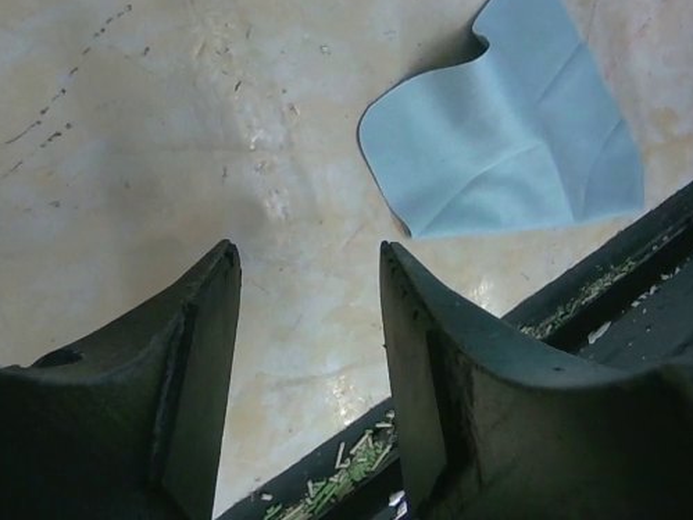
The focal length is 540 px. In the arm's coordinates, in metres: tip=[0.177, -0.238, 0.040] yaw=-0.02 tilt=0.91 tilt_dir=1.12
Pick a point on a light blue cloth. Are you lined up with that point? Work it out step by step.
Light blue cloth: at (504, 141)
Going straight down, the gripper lands at: (266, 240)
Error right in the picture: about 0.096 m
Error up in the picture: about 0.032 m
Picture right, in the arm's axes = (cos(yaw), sin(yaw)) = (cos(-0.02), sin(-0.02)) = (1.000, -0.020)
Picture up, in the arm's axes = (-sin(yaw), cos(yaw)) = (0.020, 1.000)
Move = error right * picture right + error up * picture up = 0.096 * (1.000, -0.020) + 0.032 * (0.020, 1.000) = (0.097, 0.030) m
Goal = tip + move = (0.177, -0.238) + (0.097, 0.030) = (0.274, -0.208) m
Distance to move = sqrt(0.097^2 + 0.030^2) = 0.102 m
Lined up (within 0.02 m)? 0.102 >= 0.02, so no
